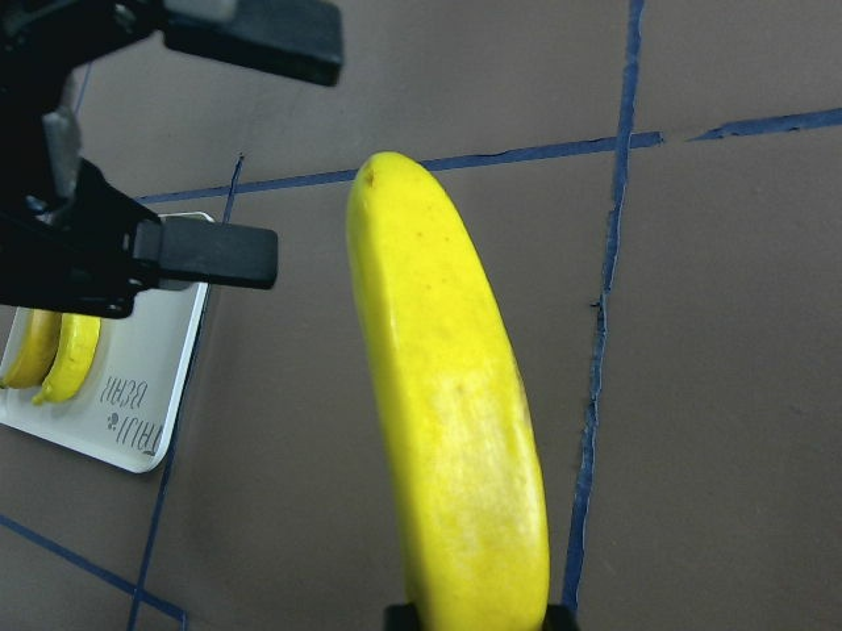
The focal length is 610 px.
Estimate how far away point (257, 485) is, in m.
0.51
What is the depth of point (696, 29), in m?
0.40
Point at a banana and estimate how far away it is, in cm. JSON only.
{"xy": [449, 387], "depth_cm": 13.6}
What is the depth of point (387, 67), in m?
0.55
